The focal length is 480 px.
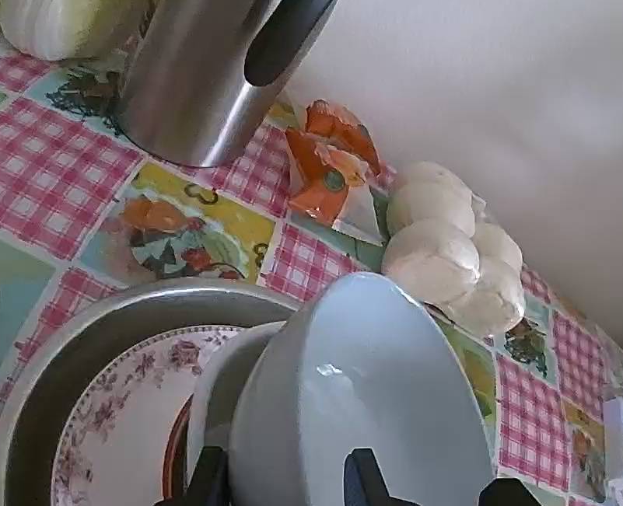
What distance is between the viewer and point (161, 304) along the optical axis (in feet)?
0.734

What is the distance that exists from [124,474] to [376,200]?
0.347 m

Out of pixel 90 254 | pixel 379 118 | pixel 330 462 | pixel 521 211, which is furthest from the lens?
pixel 521 211

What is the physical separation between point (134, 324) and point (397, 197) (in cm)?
28.5

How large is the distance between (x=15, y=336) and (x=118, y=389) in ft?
0.269

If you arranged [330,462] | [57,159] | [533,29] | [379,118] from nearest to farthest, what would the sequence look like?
[330,462] < [57,159] < [533,29] < [379,118]

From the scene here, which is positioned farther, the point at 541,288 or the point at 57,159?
the point at 541,288

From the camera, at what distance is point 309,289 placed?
35.3 cm

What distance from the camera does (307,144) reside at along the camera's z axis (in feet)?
1.318

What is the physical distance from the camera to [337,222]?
0.389 m

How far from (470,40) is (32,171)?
16.72 inches

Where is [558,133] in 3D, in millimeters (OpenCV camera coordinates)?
(289, -151, 499)

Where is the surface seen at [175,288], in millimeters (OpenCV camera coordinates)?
(-68, 17, 233)

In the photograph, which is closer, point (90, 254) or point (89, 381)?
point (89, 381)

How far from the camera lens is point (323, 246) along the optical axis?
15.34 inches

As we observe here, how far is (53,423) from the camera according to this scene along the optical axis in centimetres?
16.1

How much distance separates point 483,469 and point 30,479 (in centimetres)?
16.6

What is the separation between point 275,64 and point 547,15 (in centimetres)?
33.8

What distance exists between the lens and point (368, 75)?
49.5cm

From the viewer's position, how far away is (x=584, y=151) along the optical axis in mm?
507

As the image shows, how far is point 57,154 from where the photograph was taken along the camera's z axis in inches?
11.96

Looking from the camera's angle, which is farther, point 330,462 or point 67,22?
point 67,22

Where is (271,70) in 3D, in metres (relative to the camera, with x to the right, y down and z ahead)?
(-0.021, -0.106, 0.261)
